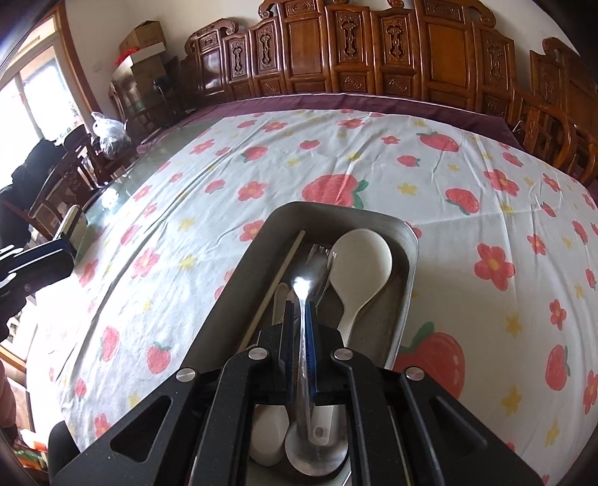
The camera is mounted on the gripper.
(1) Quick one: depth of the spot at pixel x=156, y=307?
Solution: 8.8 inches.
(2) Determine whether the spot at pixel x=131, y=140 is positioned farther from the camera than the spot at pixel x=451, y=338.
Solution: Yes.
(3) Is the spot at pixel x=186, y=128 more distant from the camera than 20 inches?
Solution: Yes.
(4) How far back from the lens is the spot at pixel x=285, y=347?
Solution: 3.4 inches.
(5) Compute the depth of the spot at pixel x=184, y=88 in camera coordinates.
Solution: 50.7 inches.
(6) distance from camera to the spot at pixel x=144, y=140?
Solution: 46.1 inches.
